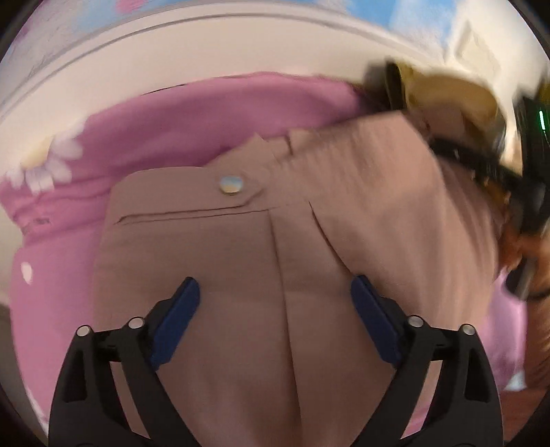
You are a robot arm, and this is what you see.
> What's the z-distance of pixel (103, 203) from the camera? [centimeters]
around 20 cm
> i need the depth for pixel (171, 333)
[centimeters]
around 7 cm
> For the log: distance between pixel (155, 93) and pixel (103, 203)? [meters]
around 0.15 m
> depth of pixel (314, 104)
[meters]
around 0.21 m
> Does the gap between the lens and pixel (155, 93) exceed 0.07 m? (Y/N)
Y
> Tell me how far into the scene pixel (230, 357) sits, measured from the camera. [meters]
around 0.09 m
